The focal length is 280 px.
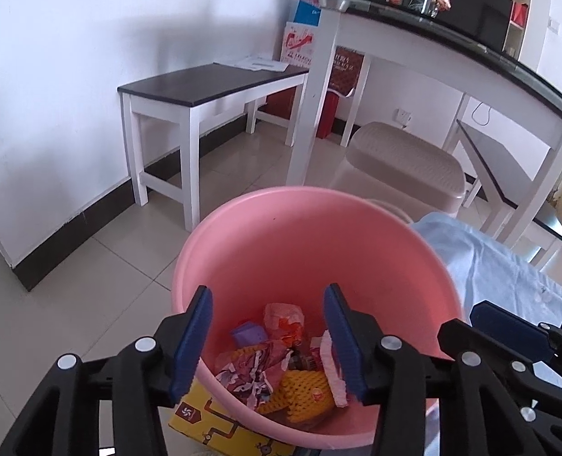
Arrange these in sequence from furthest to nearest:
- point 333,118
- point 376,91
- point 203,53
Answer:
point 333,118, point 376,91, point 203,53

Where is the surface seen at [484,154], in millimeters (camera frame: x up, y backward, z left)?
(265, -809, -761)

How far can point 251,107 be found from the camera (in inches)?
59.38

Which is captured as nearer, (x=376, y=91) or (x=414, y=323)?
(x=414, y=323)

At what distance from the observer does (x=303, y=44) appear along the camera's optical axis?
1.374m

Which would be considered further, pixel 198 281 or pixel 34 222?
pixel 34 222

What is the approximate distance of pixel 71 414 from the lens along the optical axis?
0.042 m

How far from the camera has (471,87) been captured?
0.417m

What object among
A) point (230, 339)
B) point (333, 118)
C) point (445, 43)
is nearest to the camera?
point (230, 339)

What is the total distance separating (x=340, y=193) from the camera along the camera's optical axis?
0.891ft

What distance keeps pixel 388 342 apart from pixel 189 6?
1127mm

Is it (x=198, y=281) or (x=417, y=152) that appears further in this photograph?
(x=417, y=152)

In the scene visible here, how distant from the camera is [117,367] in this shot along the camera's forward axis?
0.204 ft

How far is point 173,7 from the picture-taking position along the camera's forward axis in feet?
2.229

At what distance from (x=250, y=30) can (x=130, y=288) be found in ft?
4.220

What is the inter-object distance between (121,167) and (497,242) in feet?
3.410

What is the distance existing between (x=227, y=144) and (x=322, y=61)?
3.386 feet

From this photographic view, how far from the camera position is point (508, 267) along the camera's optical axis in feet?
0.914

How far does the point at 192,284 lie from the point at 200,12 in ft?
3.578

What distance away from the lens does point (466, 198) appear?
4.706ft

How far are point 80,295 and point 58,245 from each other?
0.603ft

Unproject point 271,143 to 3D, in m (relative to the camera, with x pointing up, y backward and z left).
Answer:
(0.489, -1.555, 0.051)

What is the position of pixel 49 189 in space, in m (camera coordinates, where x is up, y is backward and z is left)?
(0.106, -0.589, 0.660)
